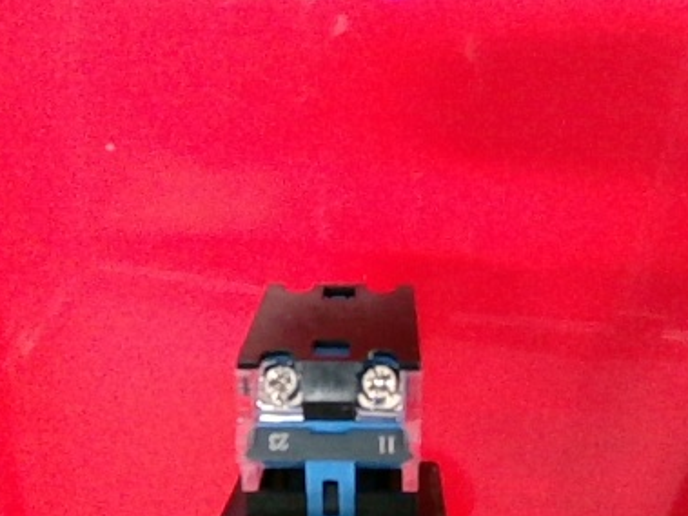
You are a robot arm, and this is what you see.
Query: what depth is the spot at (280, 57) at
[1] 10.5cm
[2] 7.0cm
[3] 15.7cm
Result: 3
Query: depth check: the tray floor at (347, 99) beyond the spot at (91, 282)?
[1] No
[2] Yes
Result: 1
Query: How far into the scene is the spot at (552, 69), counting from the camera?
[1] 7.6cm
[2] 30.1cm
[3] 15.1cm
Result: 3
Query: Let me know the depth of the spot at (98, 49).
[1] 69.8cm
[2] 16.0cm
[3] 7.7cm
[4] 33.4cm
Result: 2
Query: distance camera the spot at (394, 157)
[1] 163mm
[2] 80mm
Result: 1
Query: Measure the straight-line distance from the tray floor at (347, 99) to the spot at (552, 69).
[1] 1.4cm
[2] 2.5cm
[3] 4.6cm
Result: 3
